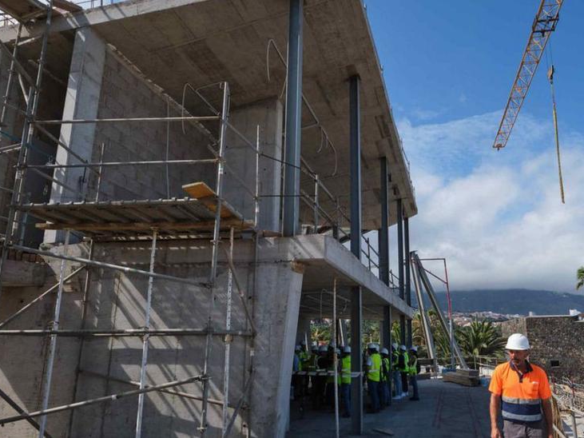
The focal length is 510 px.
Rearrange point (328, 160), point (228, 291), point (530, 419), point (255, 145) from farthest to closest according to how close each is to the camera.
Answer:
point (328, 160), point (255, 145), point (228, 291), point (530, 419)

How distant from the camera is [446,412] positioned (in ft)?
37.5

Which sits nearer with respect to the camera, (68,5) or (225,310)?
(225,310)

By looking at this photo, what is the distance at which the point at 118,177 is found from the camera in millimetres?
12053

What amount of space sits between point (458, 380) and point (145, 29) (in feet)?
52.9

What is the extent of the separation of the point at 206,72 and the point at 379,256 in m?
10.5

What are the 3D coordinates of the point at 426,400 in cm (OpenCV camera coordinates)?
(375, 509, 1385)

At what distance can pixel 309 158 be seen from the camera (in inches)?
729

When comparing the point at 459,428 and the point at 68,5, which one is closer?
the point at 459,428

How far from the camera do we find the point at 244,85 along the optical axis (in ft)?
44.2

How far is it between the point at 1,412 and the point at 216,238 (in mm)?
4987

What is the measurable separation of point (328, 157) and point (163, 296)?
11.0 metres

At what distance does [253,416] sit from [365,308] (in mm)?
11879

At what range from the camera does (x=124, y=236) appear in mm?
8806

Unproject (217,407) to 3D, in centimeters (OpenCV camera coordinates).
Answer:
(-109, 283, 790)

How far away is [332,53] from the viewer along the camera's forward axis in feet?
40.3

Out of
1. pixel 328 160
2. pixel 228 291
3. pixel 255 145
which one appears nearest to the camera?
pixel 228 291

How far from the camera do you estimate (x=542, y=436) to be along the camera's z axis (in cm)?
467

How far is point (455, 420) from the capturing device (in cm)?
1034

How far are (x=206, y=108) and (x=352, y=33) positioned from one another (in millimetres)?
5383

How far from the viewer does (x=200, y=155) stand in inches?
600

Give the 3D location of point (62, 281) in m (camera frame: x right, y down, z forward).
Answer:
(-3.36, 0.93, 8.17)

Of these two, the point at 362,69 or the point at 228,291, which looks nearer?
the point at 228,291
